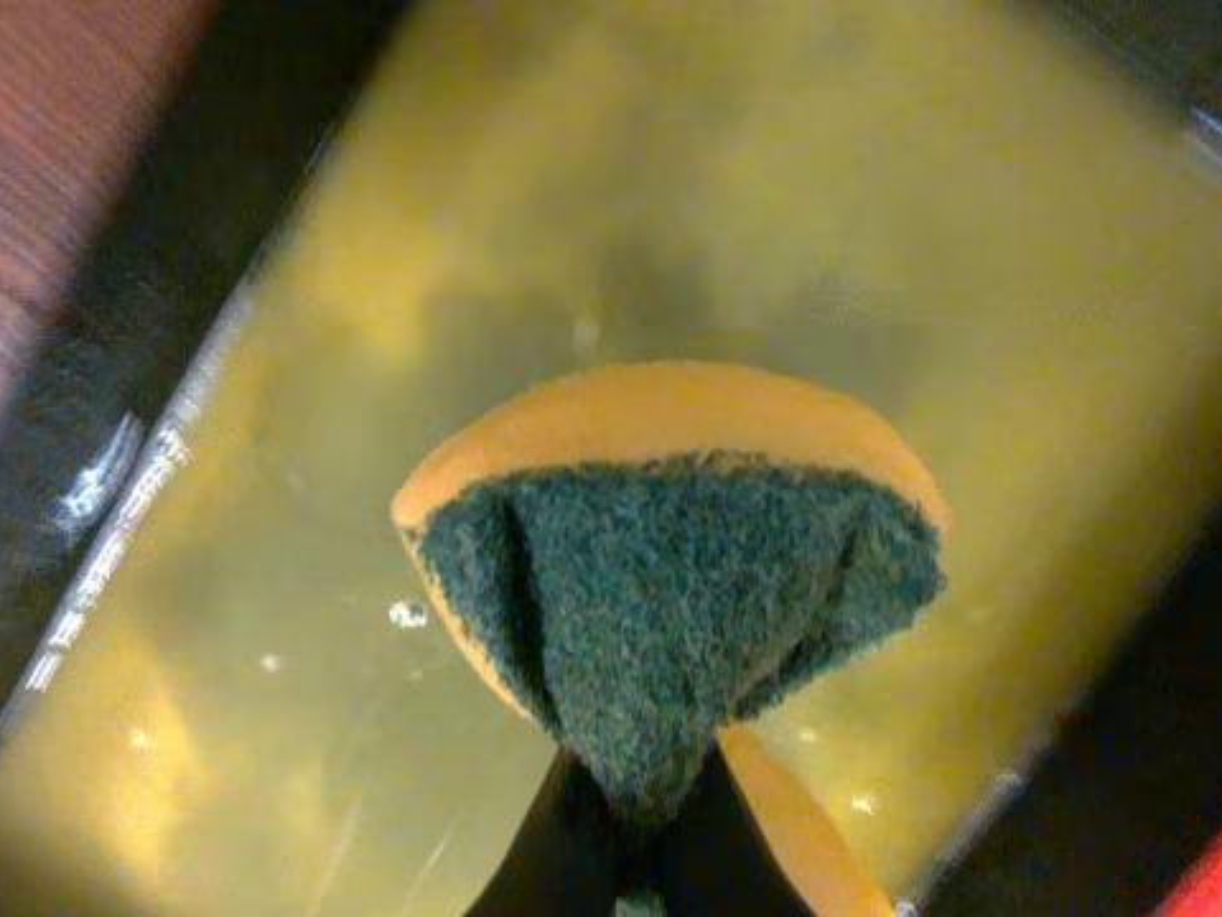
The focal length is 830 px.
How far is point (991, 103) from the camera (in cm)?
14.6
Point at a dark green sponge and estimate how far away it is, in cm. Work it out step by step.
Pixel: (665, 584)
Edge pixels: (514, 694), (795, 467)
Span in the image = √((795 - 514)² + (694 - 467)²) = 361 px
Real span ≈ 3.4 cm
Depth = focal length × real span / span in the image = 830 × 3.4 / 361 = 7.8 cm
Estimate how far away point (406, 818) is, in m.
0.167
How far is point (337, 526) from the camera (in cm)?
15.6
